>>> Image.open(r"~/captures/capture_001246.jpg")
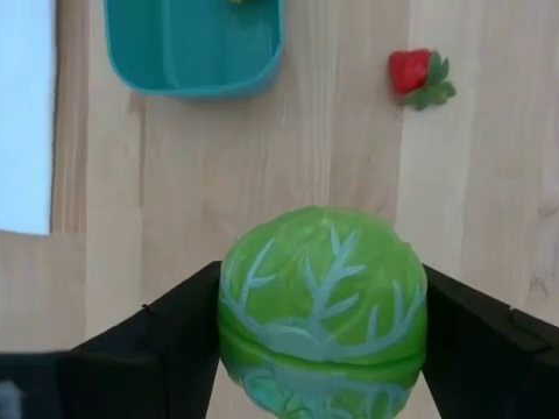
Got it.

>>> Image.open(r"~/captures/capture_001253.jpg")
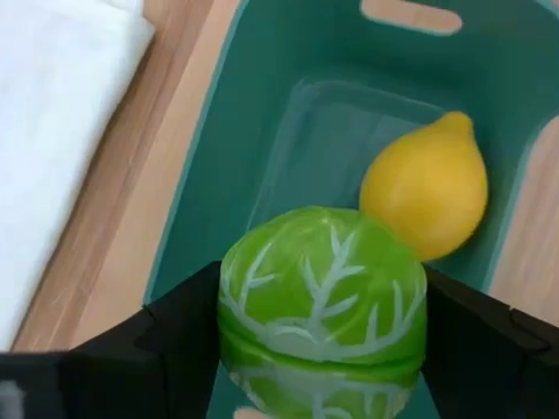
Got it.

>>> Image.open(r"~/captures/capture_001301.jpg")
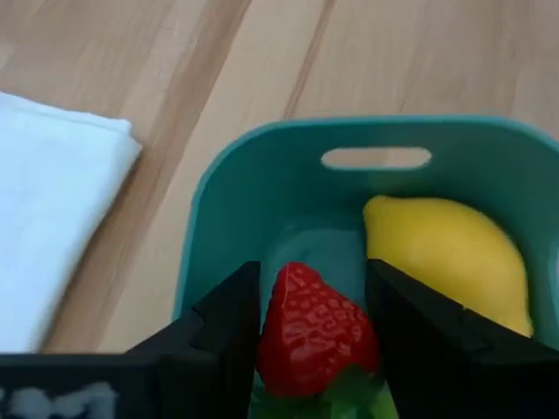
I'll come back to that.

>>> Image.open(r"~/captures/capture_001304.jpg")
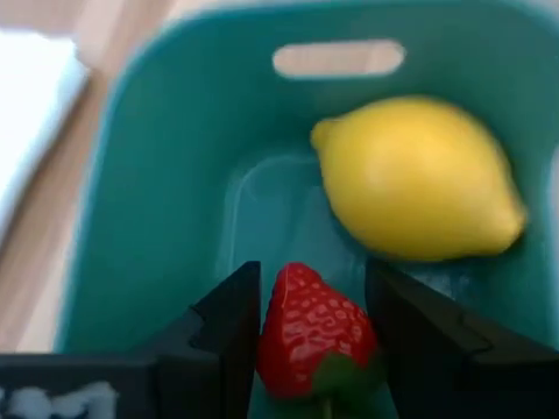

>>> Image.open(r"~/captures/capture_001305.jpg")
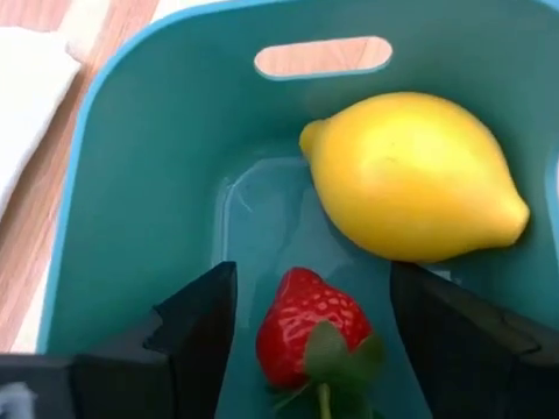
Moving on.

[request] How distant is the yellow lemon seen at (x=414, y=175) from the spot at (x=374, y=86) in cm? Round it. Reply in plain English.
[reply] ~3 cm
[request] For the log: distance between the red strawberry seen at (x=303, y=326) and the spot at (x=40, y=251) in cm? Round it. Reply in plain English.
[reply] They're about 11 cm apart.
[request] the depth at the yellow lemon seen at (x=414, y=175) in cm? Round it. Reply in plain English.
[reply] 9 cm.
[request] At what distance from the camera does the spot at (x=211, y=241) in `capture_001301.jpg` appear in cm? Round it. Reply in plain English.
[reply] Estimated at 12 cm.
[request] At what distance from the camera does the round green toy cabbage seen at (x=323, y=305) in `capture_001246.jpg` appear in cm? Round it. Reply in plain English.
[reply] 7 cm, roughly.
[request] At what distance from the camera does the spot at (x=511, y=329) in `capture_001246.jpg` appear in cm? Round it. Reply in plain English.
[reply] Looks like 6 cm.
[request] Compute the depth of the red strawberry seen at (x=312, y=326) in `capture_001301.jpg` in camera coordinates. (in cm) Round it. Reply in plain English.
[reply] Approximately 9 cm.
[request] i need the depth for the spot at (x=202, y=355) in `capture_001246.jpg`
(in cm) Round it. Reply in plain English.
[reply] Looks like 8 cm.
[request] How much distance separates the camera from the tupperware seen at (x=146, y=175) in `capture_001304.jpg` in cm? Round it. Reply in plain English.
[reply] I'd estimate 10 cm.
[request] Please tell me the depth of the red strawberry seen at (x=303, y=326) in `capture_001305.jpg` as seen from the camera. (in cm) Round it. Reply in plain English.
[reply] Its depth is about 9 cm.
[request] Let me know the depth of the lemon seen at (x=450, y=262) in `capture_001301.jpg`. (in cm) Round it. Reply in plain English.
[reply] 11 cm from the camera.
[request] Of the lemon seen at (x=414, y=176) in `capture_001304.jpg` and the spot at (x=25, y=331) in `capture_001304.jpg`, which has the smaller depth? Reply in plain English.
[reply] The lemon seen at (x=414, y=176) in `capture_001304.jpg` is the nearer one.
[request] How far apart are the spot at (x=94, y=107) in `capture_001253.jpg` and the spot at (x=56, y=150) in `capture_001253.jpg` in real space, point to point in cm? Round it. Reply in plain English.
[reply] About 3 cm, straight-line.
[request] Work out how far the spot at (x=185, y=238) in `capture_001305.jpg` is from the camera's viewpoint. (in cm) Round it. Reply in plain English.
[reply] Roughly 12 cm from the viewpoint.
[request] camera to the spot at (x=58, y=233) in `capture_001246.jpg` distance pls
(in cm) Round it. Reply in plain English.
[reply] About 30 cm from the camera.
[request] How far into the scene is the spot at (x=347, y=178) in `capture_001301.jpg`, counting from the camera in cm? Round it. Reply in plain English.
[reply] Depth: 13 cm.
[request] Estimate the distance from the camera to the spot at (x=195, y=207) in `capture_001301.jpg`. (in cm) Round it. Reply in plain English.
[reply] Looks like 11 cm.
